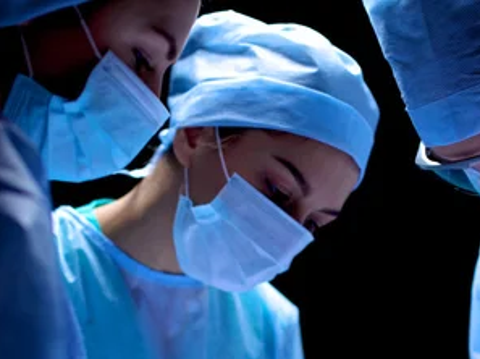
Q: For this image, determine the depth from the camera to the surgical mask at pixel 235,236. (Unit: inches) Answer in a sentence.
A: The surgical mask at pixel 235,236 is at a depth of 66.2 inches.
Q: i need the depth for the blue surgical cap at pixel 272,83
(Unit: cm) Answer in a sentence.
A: The blue surgical cap at pixel 272,83 has a depth from the camera of 169.2 centimetres.
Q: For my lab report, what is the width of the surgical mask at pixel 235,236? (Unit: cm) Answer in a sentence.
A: From the image, the width of the surgical mask at pixel 235,236 is estimated at 17.6 centimetres.
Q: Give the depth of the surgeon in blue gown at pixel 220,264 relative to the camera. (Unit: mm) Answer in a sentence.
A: The z-distance from the camera to the surgeon in blue gown at pixel 220,264 is 1691 millimetres.
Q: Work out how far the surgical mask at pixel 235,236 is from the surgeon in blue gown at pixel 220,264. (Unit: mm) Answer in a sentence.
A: The surgeon in blue gown at pixel 220,264 lies at a distance from the surgical mask at pixel 235,236 of about 35 millimetres.
